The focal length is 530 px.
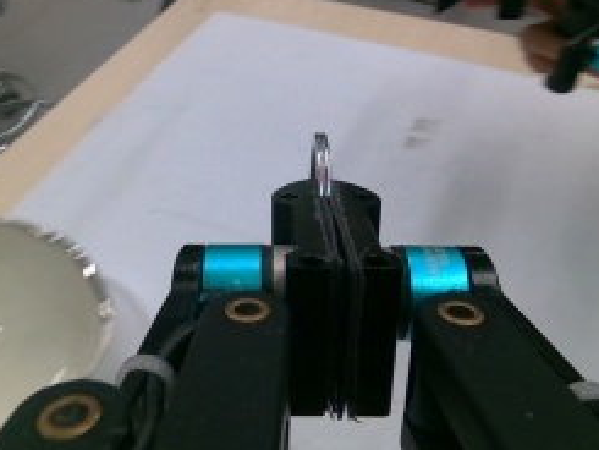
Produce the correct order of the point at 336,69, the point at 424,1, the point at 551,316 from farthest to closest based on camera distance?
the point at 424,1 > the point at 336,69 > the point at 551,316

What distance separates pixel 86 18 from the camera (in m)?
1.908

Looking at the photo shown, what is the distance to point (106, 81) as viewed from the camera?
1.897 feet

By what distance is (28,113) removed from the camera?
1.419m

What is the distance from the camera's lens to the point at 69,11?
193.8cm

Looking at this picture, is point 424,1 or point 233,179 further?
point 424,1

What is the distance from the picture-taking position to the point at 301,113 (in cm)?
52.6

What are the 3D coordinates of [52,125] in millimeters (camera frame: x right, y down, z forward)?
(-255, -102, 529)

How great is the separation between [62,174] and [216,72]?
0.205 metres

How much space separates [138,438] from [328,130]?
47.0 centimetres

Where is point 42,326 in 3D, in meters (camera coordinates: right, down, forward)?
(-0.156, 0.062, 0.316)

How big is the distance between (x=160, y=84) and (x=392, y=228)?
0.293m

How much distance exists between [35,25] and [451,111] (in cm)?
184.0

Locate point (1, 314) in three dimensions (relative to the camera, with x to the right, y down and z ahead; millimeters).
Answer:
(-180, 54, 311)

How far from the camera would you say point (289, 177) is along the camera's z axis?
467 millimetres

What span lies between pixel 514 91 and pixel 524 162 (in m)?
0.112

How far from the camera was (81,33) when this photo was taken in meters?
1.841

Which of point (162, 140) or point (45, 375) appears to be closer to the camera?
point (45, 375)

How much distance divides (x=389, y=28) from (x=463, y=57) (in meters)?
0.105

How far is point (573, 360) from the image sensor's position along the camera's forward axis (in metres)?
0.366

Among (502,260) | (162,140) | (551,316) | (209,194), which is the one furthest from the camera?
(162,140)

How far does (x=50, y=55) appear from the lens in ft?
5.715
